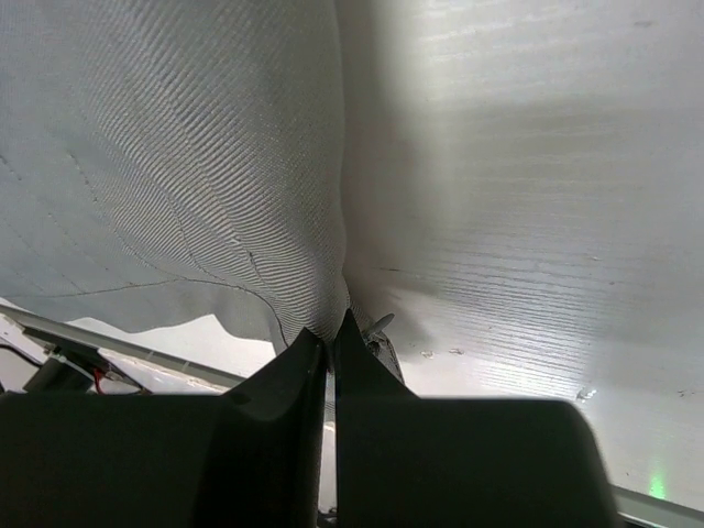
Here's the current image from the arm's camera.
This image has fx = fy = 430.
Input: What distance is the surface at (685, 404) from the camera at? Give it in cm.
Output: around 14.8 centimetres
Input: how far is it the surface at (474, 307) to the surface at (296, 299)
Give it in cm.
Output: around 6.4 centimetres
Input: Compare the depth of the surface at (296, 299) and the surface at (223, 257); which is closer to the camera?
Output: the surface at (296, 299)
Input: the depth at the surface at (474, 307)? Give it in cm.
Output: around 15.3 centimetres
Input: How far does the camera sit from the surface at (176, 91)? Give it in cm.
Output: around 10.8 centimetres
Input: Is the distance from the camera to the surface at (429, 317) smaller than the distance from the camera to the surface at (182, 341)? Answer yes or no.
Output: yes
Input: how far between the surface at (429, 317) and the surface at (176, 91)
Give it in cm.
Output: around 11.6 centimetres
